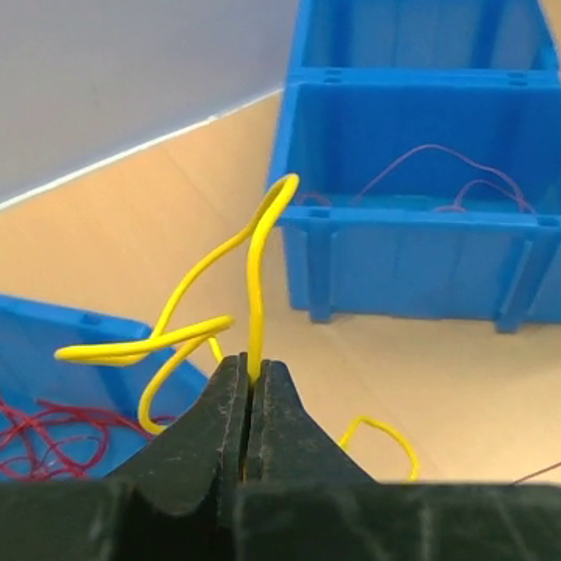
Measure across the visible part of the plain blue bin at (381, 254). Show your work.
Physical size ≈ 17.1 cm
Opposite edges: (443, 83), (450, 317)
Size in the image = sqrt((450 - 443)^2 + (317 - 83)^2) = 234 px
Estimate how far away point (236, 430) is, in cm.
9.7
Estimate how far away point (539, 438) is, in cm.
39.2
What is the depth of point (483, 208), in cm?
51.6
